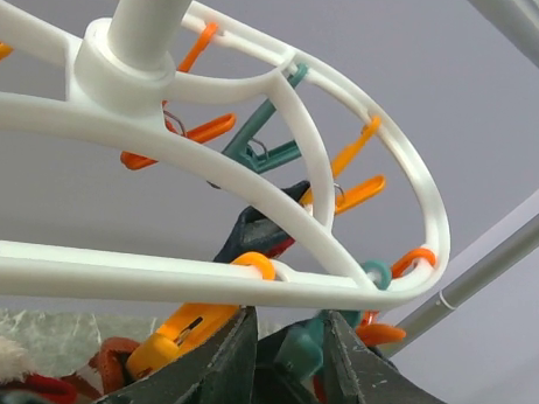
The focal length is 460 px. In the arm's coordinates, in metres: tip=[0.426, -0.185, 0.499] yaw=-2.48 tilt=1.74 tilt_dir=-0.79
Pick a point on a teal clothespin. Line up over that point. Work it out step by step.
Teal clothespin: at (300, 355)
Spot straight below the gripper: (289, 319)
Offset right in the image ≈ 0.021 m
Offset up in the image ≈ 0.013 m (measured parallel to the ground, though from here the point appears below the landing spot)
Image right, in the arm's axes = (cos(yaw), sin(yaw)) = (cos(-2.48), sin(-2.48)) = (-0.789, -0.614)
Image up, in the arm's axes = (-sin(yaw), cos(yaw)) = (0.614, -0.789)
Move = offset right × image right + offset up × image up = 0.021 × (-0.789, -0.614) + 0.013 × (0.614, -0.789) = (-0.009, -0.023) m
Target = tip + move = (0.426, -0.185) + (-0.009, -0.023) = (0.417, -0.208) m
Length of the move = √((-0.009)² + (-0.023)²) = 0.025 m
Lined up already (within 0.02 m)? 0.025 ≥ 0.02, so no
